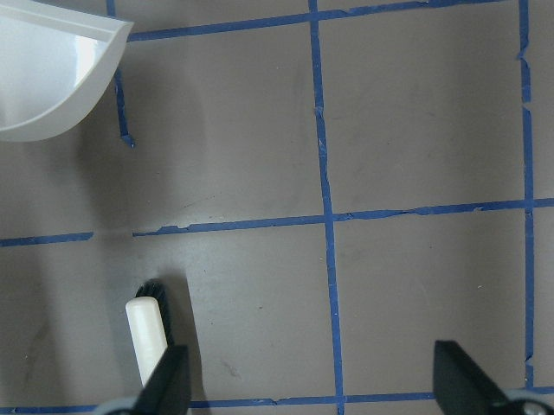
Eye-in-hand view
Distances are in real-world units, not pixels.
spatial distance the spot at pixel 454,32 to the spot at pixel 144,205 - 417 mm
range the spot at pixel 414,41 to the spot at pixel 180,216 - 344 mm
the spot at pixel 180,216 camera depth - 502 mm
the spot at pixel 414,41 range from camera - 456 mm
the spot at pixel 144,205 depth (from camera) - 504 mm
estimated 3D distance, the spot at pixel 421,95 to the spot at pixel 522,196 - 167 mm
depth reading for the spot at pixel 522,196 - 467 mm
